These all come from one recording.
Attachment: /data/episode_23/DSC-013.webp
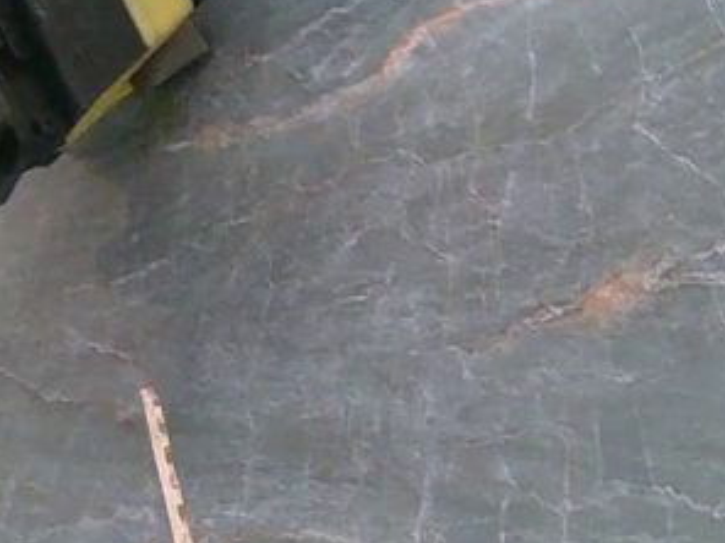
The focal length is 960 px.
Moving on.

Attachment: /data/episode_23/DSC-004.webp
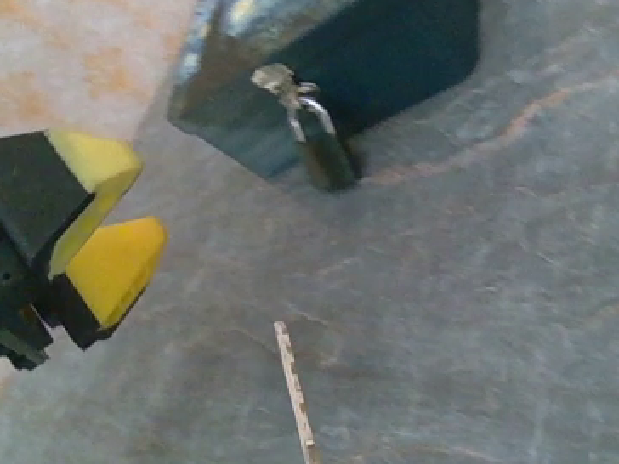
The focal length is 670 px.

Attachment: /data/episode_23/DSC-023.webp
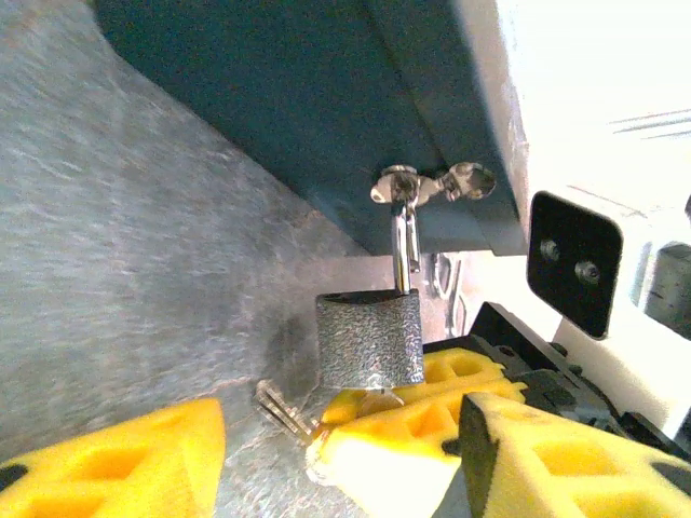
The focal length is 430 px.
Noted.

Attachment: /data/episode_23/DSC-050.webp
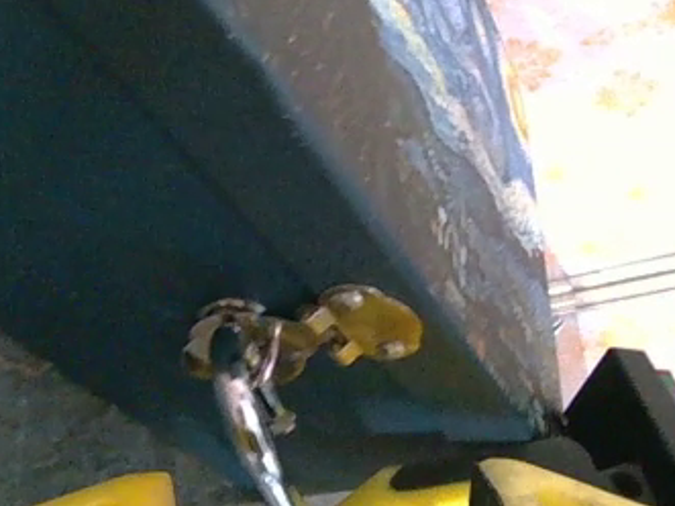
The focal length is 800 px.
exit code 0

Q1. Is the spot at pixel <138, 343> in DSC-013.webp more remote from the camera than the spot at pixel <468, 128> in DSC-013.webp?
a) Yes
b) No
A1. a) Yes

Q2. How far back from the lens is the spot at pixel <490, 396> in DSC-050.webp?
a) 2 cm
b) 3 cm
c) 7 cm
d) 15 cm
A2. d) 15 cm

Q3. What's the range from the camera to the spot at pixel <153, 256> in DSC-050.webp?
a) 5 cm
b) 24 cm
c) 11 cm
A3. c) 11 cm

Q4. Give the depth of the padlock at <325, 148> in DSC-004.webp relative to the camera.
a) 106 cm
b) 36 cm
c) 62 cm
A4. b) 36 cm

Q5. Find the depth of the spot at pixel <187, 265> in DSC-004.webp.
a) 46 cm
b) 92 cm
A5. a) 46 cm

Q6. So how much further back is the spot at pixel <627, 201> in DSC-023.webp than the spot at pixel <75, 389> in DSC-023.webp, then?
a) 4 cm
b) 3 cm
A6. a) 4 cm

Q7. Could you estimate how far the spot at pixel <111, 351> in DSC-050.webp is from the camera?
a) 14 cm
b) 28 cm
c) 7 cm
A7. a) 14 cm

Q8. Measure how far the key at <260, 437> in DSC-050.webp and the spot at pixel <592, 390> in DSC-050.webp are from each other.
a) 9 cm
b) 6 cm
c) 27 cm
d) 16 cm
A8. a) 9 cm

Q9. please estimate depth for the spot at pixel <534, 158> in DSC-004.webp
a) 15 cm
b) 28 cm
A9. b) 28 cm

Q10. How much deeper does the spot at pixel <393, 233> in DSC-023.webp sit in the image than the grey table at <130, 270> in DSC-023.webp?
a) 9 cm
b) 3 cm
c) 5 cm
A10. b) 3 cm

